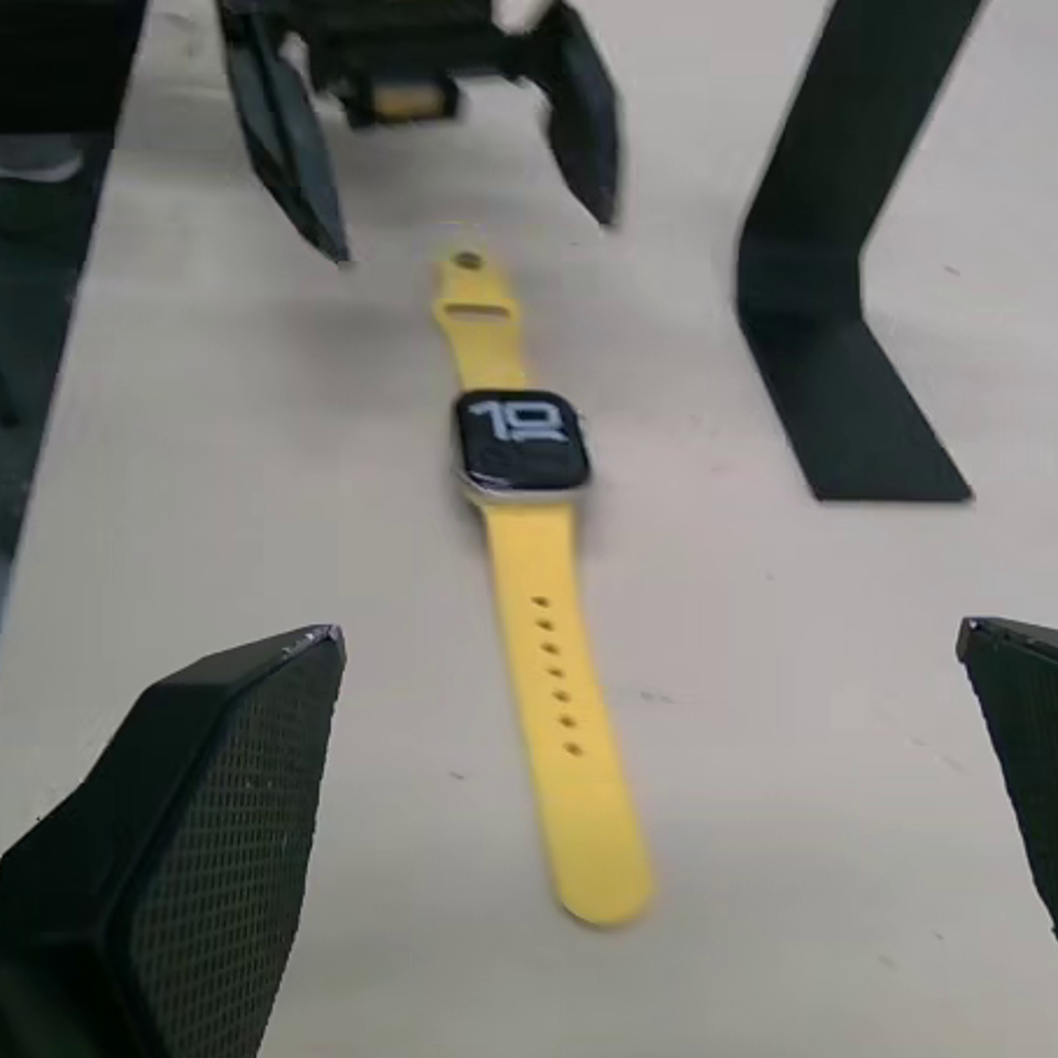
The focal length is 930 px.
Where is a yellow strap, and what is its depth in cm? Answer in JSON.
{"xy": [595, 844], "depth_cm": 18.4}
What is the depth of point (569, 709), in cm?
20.3
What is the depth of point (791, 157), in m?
0.303
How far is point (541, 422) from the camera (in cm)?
23.8
